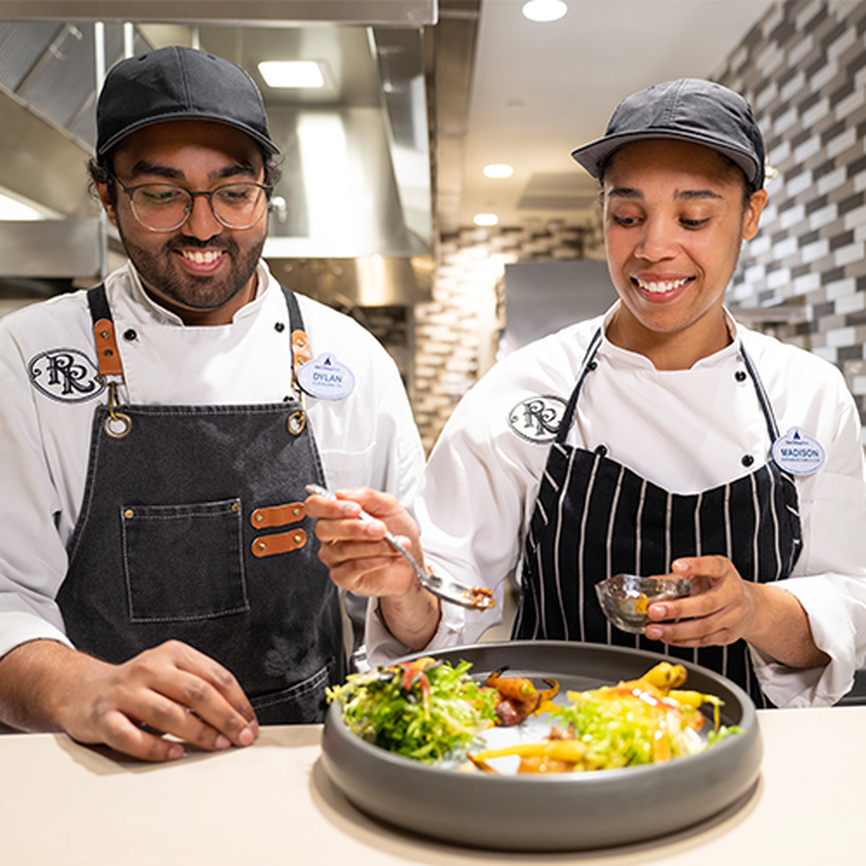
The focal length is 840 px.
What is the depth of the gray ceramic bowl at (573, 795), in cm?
72.0
